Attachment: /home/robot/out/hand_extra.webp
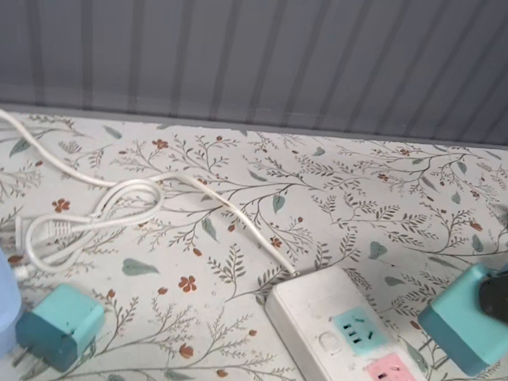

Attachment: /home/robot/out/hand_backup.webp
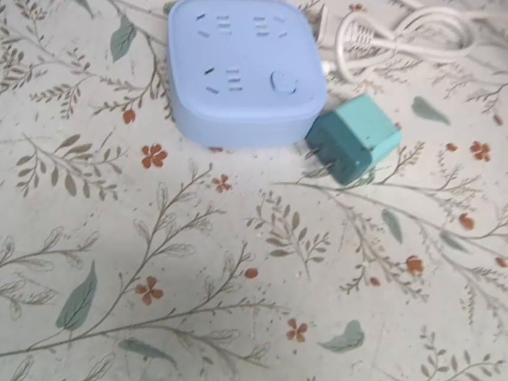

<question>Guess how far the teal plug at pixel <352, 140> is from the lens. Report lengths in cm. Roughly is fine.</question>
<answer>25</answer>
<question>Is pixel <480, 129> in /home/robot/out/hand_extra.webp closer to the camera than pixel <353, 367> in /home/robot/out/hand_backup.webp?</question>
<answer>No.</answer>
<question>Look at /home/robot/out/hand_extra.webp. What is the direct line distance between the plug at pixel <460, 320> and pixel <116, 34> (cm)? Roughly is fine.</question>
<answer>45</answer>
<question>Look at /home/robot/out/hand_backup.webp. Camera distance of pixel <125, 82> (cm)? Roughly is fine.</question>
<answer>27</answer>
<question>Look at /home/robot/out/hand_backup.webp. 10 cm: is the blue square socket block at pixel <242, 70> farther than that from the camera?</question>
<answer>Yes.</answer>
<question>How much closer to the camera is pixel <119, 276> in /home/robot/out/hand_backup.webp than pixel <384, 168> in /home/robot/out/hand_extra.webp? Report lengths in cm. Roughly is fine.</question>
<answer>37</answer>
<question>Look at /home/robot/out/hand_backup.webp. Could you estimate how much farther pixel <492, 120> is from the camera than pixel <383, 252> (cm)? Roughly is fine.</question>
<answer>7</answer>
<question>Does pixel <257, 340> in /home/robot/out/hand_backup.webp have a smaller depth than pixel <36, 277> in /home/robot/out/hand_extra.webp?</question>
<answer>Yes.</answer>
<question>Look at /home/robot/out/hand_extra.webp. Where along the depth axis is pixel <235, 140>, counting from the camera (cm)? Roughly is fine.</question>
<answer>54</answer>
